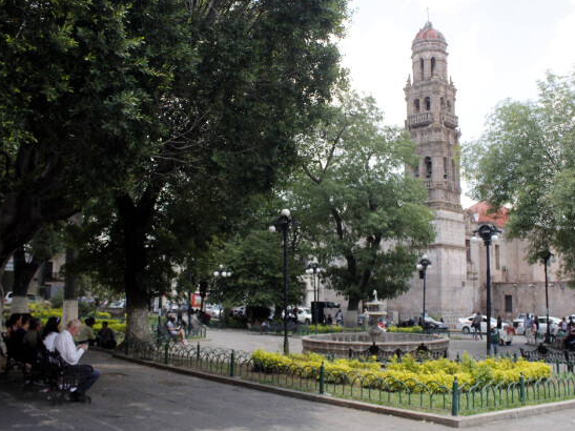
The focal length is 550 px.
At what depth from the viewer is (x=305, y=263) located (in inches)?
1553

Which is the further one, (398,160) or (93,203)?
(398,160)

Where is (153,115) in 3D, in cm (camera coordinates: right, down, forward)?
(-240, -181, 1003)

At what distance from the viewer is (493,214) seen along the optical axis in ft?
94.2

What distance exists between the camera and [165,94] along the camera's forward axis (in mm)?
11475

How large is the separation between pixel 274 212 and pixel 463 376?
24.9 metres

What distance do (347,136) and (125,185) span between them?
22.0m

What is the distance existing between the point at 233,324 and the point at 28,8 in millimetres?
30628

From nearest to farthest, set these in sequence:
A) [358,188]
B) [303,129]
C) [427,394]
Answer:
[427,394], [303,129], [358,188]

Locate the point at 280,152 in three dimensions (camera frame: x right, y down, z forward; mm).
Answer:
(-166, -1441, 12731)

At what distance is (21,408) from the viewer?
950cm

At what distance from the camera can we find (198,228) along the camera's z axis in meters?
17.2

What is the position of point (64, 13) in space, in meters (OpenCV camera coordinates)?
(-3.42, -3.11, 8.58)

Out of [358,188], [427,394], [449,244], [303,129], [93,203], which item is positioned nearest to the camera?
[427,394]

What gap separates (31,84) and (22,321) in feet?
19.5

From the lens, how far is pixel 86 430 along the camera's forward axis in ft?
26.2

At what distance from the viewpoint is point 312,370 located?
1202cm

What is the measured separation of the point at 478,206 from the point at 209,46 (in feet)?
189

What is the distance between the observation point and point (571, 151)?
21.8 metres

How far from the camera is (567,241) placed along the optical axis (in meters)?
24.5

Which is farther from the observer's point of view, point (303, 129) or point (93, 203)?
point (93, 203)

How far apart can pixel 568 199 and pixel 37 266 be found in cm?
2322
